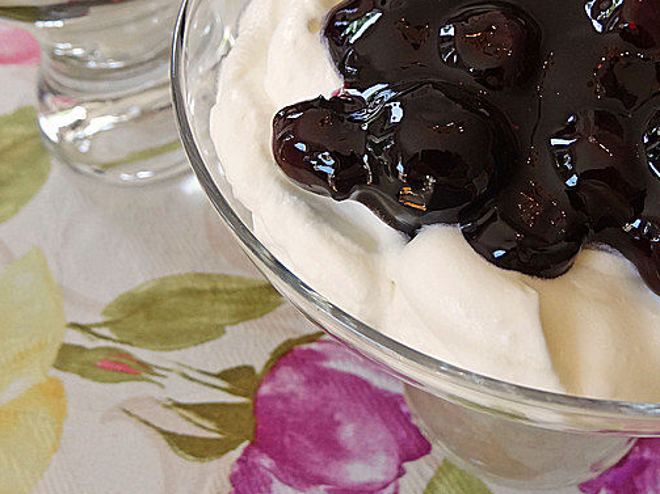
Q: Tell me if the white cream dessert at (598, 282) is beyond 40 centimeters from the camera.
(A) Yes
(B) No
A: B
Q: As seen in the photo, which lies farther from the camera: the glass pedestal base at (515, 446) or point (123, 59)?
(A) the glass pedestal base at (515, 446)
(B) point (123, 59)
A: B
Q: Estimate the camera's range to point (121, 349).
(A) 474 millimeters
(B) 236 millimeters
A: B
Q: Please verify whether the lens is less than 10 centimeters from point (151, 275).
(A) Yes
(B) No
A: B
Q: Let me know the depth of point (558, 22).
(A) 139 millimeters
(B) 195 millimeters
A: B
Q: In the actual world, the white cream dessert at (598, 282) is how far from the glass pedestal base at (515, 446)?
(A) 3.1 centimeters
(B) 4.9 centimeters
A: B
